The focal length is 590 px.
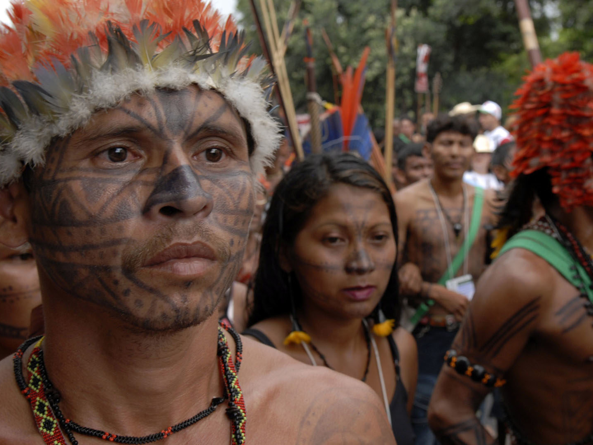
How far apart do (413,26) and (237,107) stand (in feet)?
71.0

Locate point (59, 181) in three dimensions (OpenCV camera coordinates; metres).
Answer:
(-0.57, -0.10, 1.43)

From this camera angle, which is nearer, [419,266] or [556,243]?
[556,243]

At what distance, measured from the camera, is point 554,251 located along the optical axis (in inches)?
114

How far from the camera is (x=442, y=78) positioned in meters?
23.7

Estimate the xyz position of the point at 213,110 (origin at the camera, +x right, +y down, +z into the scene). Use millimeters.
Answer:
(-217, -296, 1556)

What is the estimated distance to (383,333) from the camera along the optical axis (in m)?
2.94

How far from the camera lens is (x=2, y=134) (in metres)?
1.49

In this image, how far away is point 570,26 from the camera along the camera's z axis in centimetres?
2272

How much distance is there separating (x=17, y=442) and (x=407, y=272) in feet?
11.5

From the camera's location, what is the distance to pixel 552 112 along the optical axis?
3121 millimetres

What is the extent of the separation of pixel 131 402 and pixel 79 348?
7.7 inches

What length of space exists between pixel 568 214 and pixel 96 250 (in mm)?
2580

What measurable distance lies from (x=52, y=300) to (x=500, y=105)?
80.1ft

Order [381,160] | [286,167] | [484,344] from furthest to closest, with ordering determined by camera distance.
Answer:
1. [286,167]
2. [381,160]
3. [484,344]

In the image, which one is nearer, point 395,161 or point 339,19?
point 395,161

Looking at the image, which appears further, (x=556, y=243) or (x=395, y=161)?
(x=395, y=161)

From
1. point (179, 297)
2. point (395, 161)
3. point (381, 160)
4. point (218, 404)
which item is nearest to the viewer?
point (179, 297)

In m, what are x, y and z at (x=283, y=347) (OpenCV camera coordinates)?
(-0.06, 0.59, 2.77)

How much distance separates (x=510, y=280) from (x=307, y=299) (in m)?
0.96

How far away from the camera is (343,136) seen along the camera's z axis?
3971mm

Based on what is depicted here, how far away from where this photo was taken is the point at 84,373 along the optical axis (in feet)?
5.02

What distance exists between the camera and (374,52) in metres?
18.8
